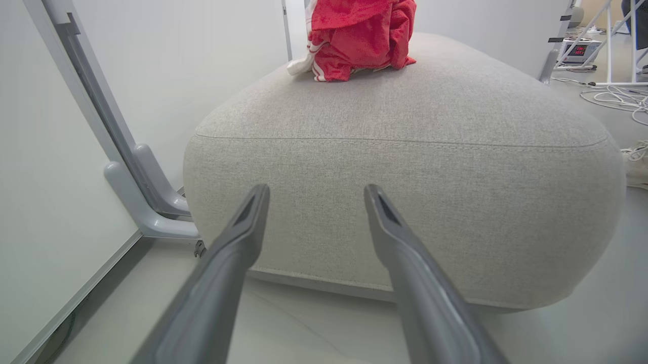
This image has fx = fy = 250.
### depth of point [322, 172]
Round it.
Roughly 28 centimetres.

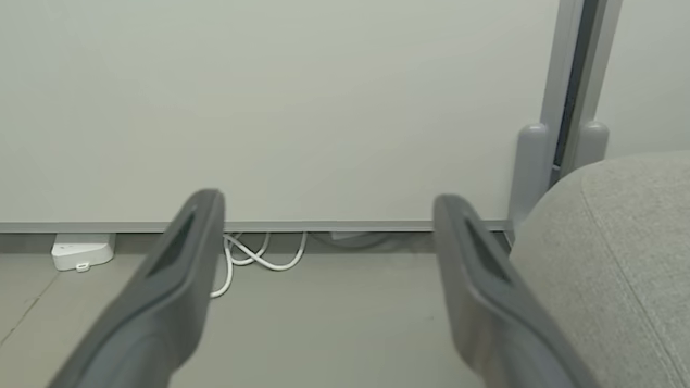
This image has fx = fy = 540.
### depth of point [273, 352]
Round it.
Roughly 72 centimetres.

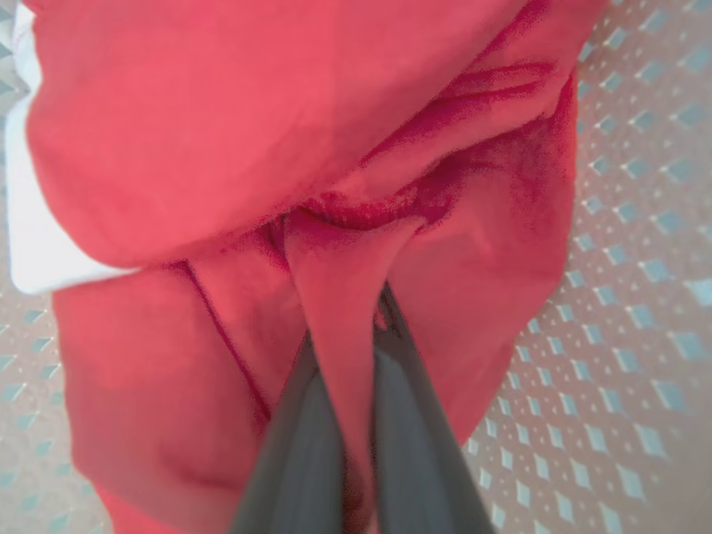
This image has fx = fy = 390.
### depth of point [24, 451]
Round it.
Roughly 15 centimetres.

